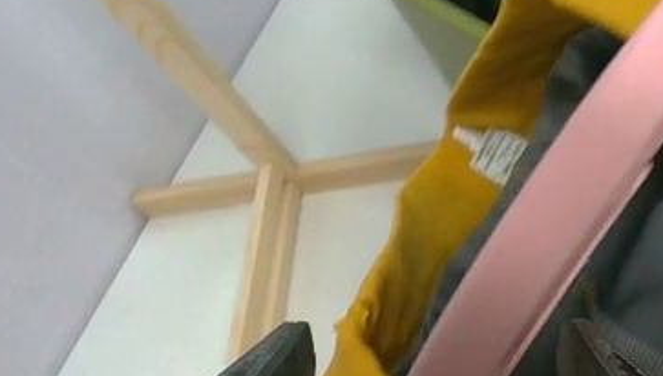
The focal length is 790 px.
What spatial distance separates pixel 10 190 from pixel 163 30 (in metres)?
0.18

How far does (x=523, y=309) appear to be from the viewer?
10.8cm

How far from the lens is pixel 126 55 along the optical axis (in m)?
0.62

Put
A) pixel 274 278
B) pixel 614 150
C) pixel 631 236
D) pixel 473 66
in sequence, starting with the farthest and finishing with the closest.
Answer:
pixel 274 278 → pixel 473 66 → pixel 631 236 → pixel 614 150

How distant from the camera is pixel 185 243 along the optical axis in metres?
0.63

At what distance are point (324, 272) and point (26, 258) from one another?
0.21 meters

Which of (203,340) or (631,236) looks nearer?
(631,236)

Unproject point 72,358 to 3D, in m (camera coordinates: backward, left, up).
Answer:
(-0.620, 0.193, -0.130)

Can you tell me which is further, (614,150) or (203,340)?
(203,340)

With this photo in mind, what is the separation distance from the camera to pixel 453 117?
0.33 meters

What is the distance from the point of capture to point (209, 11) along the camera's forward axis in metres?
0.68

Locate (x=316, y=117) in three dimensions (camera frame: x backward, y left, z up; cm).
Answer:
(-63.9, 0.9, 5.5)

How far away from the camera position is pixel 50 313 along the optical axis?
0.61m

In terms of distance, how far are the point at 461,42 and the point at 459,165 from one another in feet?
0.36

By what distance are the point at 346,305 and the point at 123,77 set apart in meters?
0.25

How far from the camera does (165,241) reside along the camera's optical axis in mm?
641

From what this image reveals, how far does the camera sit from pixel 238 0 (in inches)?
27.63

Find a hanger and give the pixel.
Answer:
[609,108]
